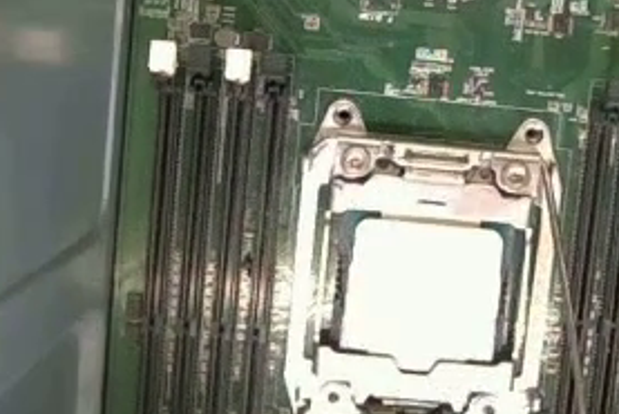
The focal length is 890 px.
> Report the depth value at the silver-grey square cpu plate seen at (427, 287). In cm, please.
I'd estimate 25.8 cm.
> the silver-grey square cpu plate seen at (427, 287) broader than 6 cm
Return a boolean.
false
